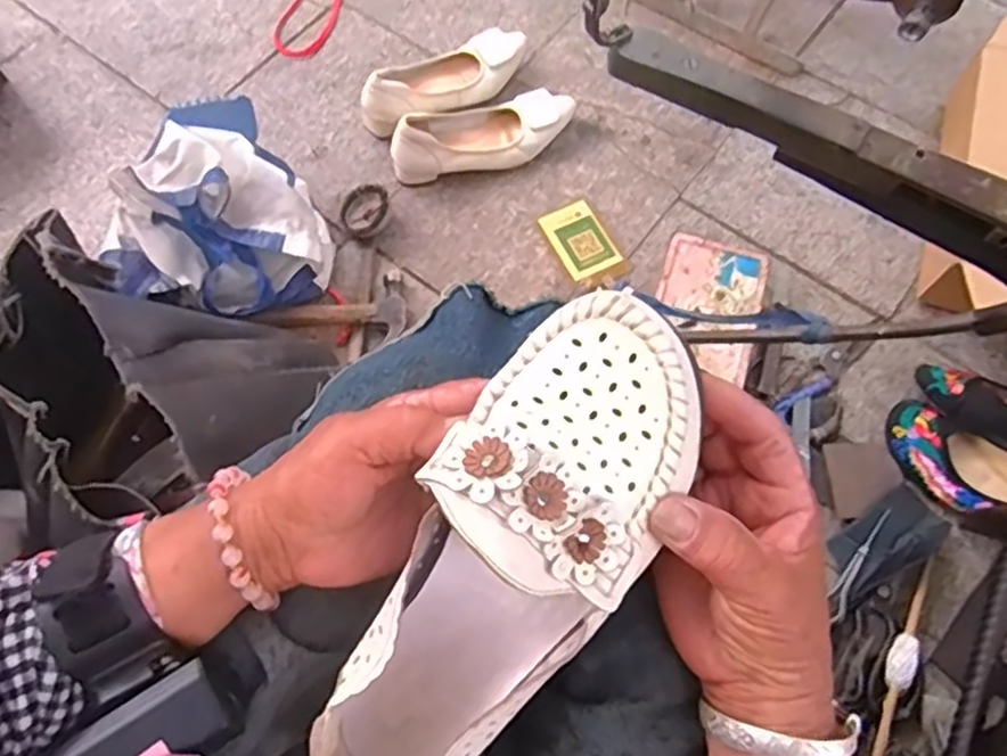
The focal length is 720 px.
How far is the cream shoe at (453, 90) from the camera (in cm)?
92.8
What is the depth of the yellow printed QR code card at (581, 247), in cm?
87.8
